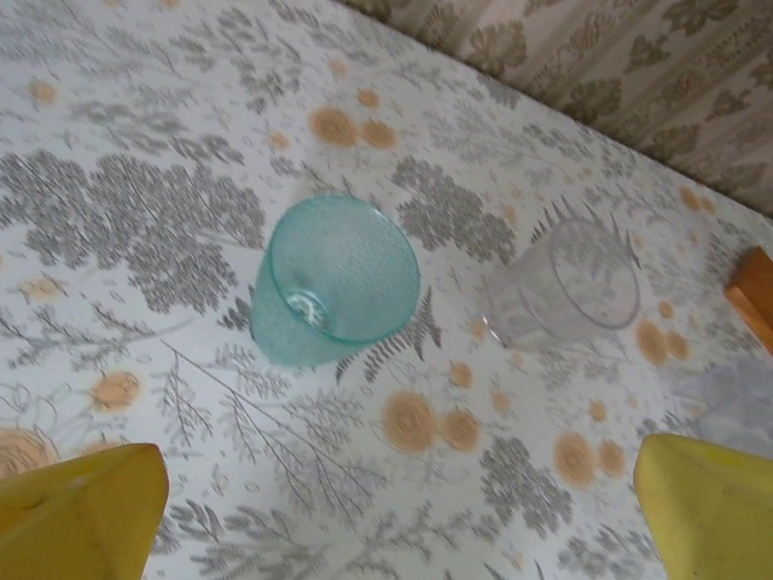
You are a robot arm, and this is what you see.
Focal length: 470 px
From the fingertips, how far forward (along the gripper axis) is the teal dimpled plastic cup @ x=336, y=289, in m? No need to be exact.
0.20m

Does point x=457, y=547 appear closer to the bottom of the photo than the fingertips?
yes

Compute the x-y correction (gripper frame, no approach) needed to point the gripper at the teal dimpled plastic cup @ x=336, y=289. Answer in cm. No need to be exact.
4cm to the left / 6cm down

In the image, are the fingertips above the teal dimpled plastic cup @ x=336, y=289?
no

